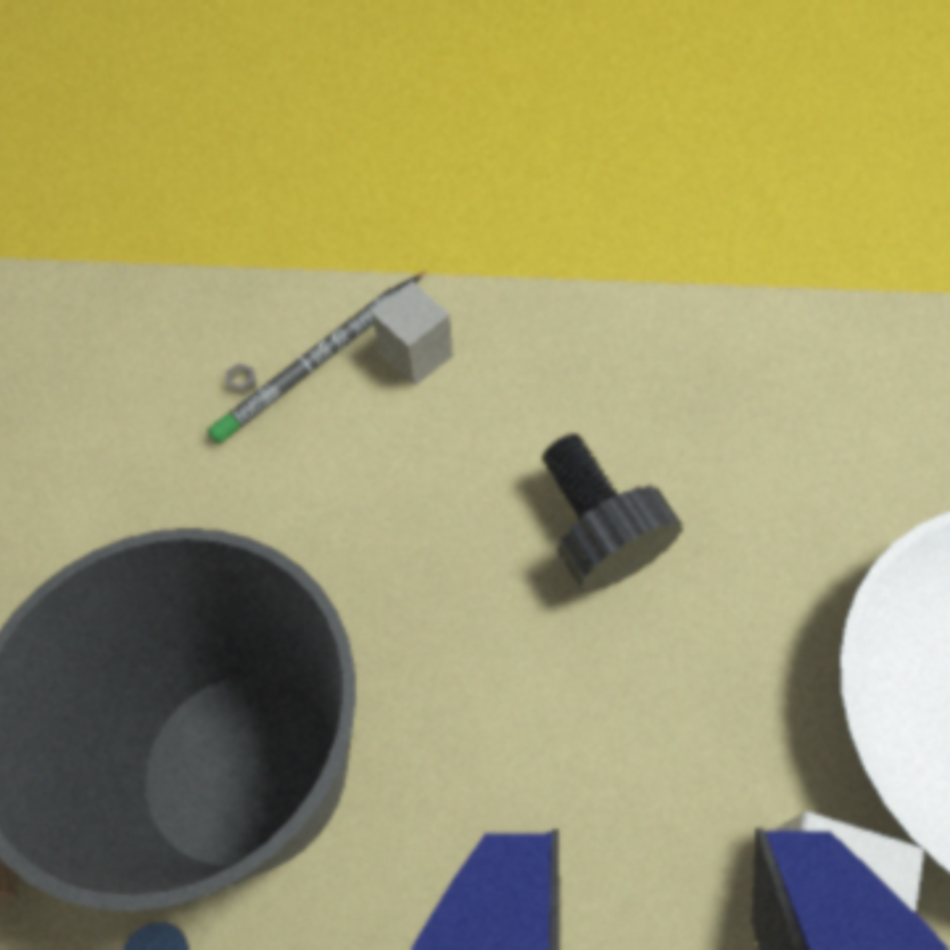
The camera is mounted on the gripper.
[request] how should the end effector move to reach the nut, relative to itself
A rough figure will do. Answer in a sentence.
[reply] Move the gripper 0.12 metres to the left, 0.02 metres up and 0.26 metres forward.
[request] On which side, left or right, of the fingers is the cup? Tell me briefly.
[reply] Looks like left.
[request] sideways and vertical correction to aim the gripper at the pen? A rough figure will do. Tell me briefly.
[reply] Go 0.10 metres to the left and 0.02 metres up.
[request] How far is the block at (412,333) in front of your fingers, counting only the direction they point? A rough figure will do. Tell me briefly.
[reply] About 0.25 metres, forward only.
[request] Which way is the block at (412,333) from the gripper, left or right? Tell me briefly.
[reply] I'd say left.
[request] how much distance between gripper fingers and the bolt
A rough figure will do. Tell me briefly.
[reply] roughly 0.20 metres
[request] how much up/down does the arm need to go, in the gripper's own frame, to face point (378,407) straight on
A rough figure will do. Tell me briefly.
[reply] Target offset 0.01 metres up.
